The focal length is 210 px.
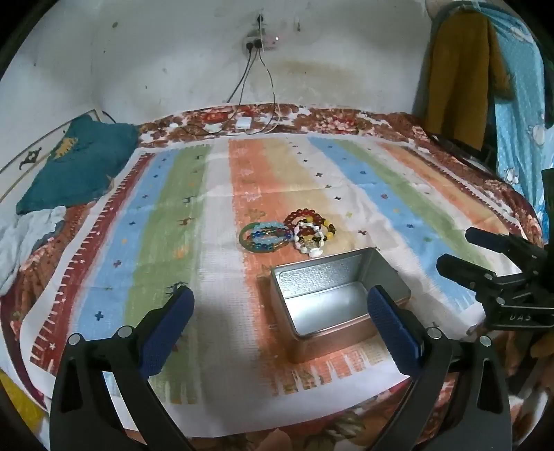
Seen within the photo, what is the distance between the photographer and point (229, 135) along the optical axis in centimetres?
82.0

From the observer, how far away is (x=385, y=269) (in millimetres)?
242

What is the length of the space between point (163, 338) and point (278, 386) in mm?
171

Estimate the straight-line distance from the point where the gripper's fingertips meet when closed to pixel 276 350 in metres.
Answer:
0.136

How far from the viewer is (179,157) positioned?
2.117ft

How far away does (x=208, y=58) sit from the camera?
0.780m

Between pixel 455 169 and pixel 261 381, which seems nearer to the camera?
pixel 261 381

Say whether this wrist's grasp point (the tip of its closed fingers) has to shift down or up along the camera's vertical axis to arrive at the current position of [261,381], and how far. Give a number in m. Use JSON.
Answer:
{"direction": "down", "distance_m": 0.127}

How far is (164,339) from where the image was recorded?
0.070m

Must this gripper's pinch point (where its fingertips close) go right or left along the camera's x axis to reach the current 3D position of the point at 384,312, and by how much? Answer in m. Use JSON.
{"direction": "right", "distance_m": 0.050}

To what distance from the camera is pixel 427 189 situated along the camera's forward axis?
0.562 metres

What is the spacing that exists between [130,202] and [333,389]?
560mm

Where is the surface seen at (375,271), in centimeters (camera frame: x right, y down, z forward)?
(12.8, 5.7, 26.4)

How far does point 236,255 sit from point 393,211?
369 millimetres

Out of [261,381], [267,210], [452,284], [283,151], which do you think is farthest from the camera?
[283,151]

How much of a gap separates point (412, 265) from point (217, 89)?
3.748 ft

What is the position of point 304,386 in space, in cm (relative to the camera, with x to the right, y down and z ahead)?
(2.5, 16.8, 18.1)

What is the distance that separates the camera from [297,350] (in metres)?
0.179

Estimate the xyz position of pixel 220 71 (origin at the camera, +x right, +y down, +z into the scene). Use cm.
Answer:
(-30.9, -81.1, 84.6)

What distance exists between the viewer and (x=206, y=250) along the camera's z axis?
33.5cm

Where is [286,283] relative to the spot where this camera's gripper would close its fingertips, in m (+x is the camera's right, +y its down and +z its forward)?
(0.007, 0.031, 0.122)

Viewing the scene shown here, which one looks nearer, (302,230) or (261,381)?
(261,381)

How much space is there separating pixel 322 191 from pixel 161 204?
38.1 centimetres

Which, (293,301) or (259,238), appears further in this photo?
(259,238)

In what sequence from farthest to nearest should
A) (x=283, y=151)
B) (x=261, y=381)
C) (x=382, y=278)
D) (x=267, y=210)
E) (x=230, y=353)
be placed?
(x=283, y=151), (x=267, y=210), (x=382, y=278), (x=230, y=353), (x=261, y=381)

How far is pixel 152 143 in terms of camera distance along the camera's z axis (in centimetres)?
74.8

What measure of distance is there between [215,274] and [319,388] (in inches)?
8.23
